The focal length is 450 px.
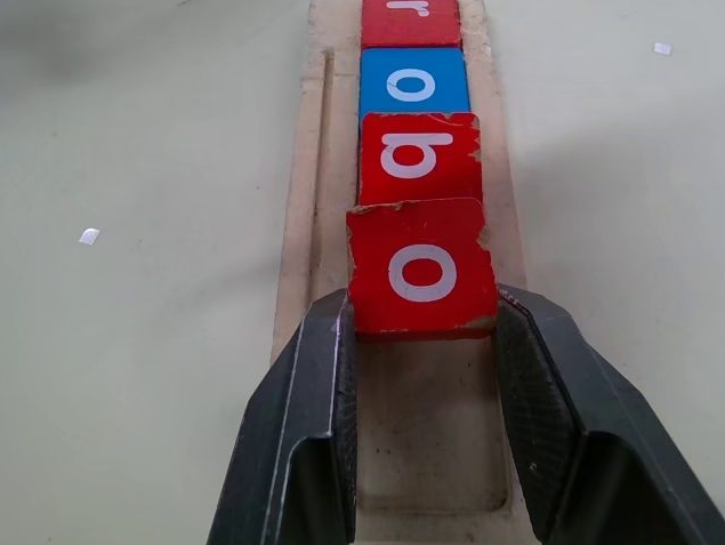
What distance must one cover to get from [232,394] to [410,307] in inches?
1.77

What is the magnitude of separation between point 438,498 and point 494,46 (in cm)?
13.4

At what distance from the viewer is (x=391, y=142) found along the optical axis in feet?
0.376

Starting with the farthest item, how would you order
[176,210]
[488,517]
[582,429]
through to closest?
1. [176,210]
2. [488,517]
3. [582,429]

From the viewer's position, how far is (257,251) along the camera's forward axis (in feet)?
0.380

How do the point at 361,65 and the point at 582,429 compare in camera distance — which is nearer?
the point at 582,429

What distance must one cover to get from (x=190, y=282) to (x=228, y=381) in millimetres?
28

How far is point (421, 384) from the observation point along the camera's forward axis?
10.0 centimetres

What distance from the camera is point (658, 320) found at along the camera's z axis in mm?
108

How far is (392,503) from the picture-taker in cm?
8.8

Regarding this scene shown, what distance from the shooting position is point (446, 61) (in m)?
0.136

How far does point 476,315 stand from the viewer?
8.8cm

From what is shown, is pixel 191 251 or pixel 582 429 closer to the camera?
pixel 582 429

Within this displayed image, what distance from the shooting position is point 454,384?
9.9cm

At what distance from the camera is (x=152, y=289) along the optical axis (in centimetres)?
11.3

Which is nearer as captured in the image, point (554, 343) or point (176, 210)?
point (554, 343)

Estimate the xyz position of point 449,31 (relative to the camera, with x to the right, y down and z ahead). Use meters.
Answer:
(0.027, -0.076, 0.142)

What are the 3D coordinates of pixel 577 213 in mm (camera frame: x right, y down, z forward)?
(58, -16, 121)

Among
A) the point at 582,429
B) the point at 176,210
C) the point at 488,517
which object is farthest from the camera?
the point at 176,210

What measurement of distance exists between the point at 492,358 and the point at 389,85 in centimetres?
8.2

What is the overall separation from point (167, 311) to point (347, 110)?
3.01 inches

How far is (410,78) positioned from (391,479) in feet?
0.350

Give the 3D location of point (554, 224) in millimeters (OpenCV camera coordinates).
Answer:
(51, -13, 119)
